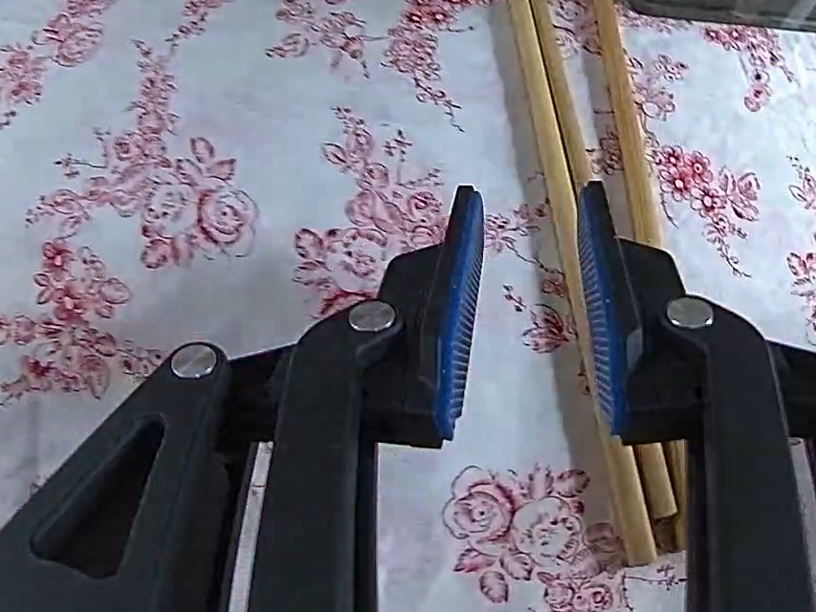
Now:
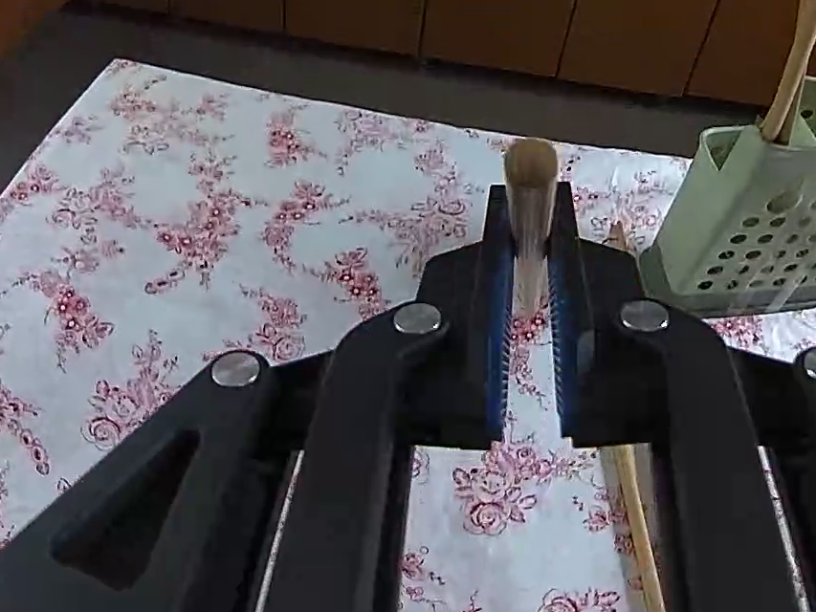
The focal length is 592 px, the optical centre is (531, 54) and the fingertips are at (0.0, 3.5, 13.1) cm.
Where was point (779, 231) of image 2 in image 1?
out of view
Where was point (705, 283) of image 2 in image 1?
out of view
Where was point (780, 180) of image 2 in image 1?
out of view
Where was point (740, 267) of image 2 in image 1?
out of view
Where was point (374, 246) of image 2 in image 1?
out of view
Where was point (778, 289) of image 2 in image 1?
out of view
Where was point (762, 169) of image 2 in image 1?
out of view
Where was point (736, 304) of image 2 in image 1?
[745, 3]
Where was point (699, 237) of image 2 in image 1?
out of view
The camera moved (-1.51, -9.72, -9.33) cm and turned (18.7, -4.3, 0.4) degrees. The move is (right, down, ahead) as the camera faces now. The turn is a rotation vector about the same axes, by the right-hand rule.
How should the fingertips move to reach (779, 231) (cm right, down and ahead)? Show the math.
Match in image 1: out of view, so can't triangulate
Depth: about 28.4 cm
Right of the camera: about 13.1 cm
Down from the camera: about 9.4 cm
From the fingertips = (right, down, depth) - fingertips = (13.1, 9.4, 28.4) - (0.0, 3.5, 13.1) = (13.1, 5.9, 15.3) cm
Would closing now pinch that exact spot? no
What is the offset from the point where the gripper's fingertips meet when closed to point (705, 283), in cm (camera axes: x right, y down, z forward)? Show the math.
Match in image 1: out of view, so can't triangulate
Depth: about 31.0 cm
Right of the camera: about 10.0 cm
Down from the camera: about 13.1 cm
From the fingertips = (right, down, depth) - fingertips = (10.0, 13.1, 31.0) - (0.0, 3.5, 13.1) = (10.0, 9.6, 17.9) cm
Would closing now pinch that exact spot? no
